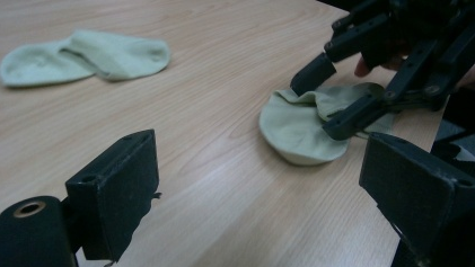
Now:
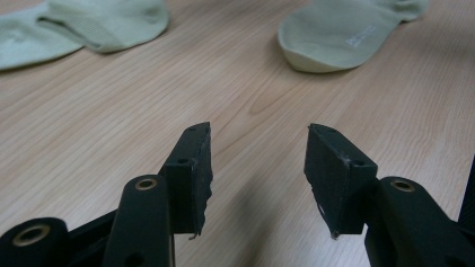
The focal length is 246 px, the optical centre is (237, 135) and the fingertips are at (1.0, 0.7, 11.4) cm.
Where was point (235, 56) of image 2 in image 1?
[222, 92]
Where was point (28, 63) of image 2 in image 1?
[45, 83]
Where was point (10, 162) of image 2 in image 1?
[14, 160]
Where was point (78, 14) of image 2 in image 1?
[94, 49]
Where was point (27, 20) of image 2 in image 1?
[51, 50]
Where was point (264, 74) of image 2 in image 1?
[246, 108]
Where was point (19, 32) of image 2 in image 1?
[43, 58]
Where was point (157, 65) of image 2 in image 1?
[155, 94]
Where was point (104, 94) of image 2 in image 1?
[106, 112]
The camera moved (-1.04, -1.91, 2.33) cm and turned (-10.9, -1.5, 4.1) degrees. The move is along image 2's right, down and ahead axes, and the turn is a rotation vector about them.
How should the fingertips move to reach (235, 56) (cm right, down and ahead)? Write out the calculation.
Match in image 1: (222, 92)
Lens distortion: small
Corrected for the turn = (222, 92) rotated by (10.9, 1.5, -4.1) degrees = (223, 43)
Disparity in y = 43 − 56 = -13 px
Pixels from centre = 43 − 135 = -92 px
Depth = (focal length × move down − pixels from centre × move ahead) ÷ disparity = (246 × (-1.91) − (-92) × 2.33) ÷ (-13) = (-469.86 − (-214.36)) ÷ (-13) = -255.5 ÷ (-13) = 19.7 cm
Right of the camera = (x − centre x) × depth ÷ focal length = (235 − 237) × 19.7 ÷ 246 = -0.2 cm
Down from the camera = (y − centre y) × depth ÷ focal length = (56 − 135) × 19.7 ÷ 246 = -6.3 cm
Offset = (right, down, depth) − fingertips = (-0.2, -6.3, 19.7) − (1.0, 0.7, 11.4) = (-1.2, -7.0, 8.3) cm
Would the fingertips close on that exact spot? no
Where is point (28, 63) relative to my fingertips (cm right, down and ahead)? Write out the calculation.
Match in image 1: (45, 83)
Lens distortion: small
Corrected for the turn = (45, 83) rotated by (10.9, 1.5, -4.1) degrees = (40, 48)
Disparity in y = 48 − 63 = -15 px
Pixels from centre = 48 − 135 = -87 px
Depth = (focal length × move down − pixels from centre × move ahead) ÷ disparity = (246 × (-1.91) − (-87) × 2.33) ÷ (-15) = (-469.86 − (-202.71)) ÷ (-15) = -267.15 ÷ (-15) = 17.8 cm
Right of the camera ≈ -15.3 cm
Down from the camera ≈ -5.3 cm
Offset = (right, down, depth) − fingertips = (-15.3, -5.3, 17.8) − (1.0, 0.7, 11.4) = (-16.3, -6.0, 6.4) cm
Would the fingertips close on that exact spot? no
